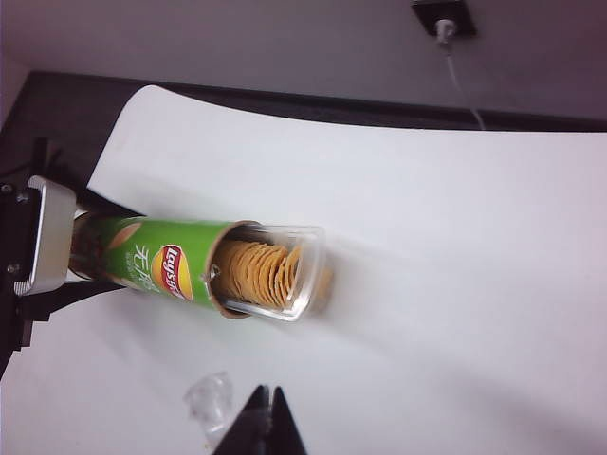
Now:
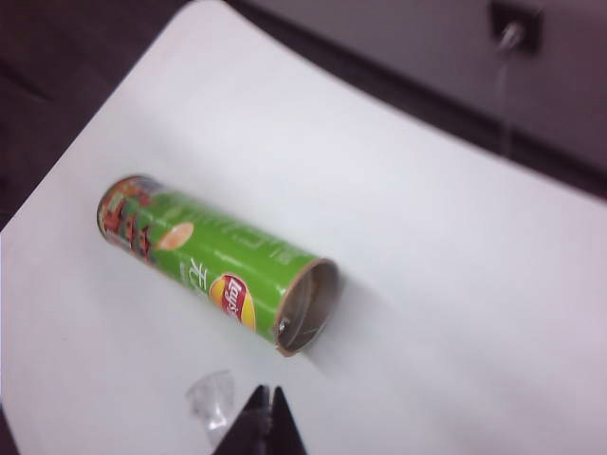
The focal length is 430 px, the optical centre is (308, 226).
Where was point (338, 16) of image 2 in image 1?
[289, 67]
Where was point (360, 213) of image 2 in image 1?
[310, 226]
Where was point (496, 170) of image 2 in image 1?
[421, 140]
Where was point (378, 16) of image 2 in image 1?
[323, 54]
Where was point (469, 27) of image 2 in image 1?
[404, 34]
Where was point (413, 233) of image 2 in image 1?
[361, 228]
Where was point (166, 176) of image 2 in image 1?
hidden
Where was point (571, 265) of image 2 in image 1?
[518, 207]
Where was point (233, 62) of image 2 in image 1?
[172, 128]
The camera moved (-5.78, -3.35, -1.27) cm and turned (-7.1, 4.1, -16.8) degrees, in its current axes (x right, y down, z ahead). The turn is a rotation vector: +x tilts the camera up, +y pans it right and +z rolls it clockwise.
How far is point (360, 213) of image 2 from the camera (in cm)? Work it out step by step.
Match in image 1: (310, 226)
Lens distortion: small
With the camera's turn undone = (310, 226) rotated by (7.1, -4.1, 16.8) degrees = (287, 169)
Shift in x = 287 - 360 = -73 px
Pixels from centre = 287 - 308 = -21 px
Depth = (focal length * move right - pixels from centre * move ahead) / shift = (430 * (-5.78) - (-21) * (-1.27)) / (-73) = (-2485.4 - 26.67) / (-73) = -2512.07 / (-73) = 34.4 cm
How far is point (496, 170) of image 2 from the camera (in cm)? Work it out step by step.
Match in image 1: (421, 140)
Lens distortion: small
With the camera's turn undone = (421, 140) rotated by (7.1, -4.1, 16.8) degrees = (420, 119)
Shift in x = 420 - 496 = -76 px
Pixels from centre = 420 - 308 = 112 px
Depth = (focal length * move right - pixels from centre * move ahead) / shift = (430 * (-5.78) - 112 * (-1.27)) / (-76) = (-2485.4 - (-142.24)) / (-76) = -2343.16 / (-76) = 30.8 cm
